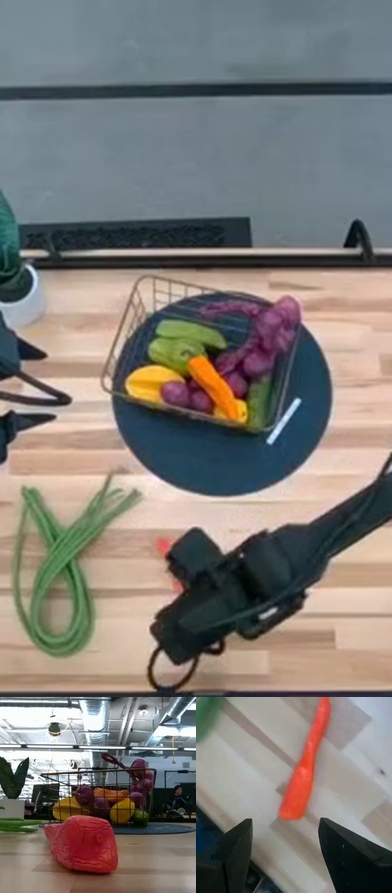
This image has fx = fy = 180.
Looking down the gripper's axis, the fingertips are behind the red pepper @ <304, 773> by 10.0 centimetres.
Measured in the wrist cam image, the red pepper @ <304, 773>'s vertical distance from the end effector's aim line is 1.0 centimetres up.
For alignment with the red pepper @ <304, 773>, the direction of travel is right.
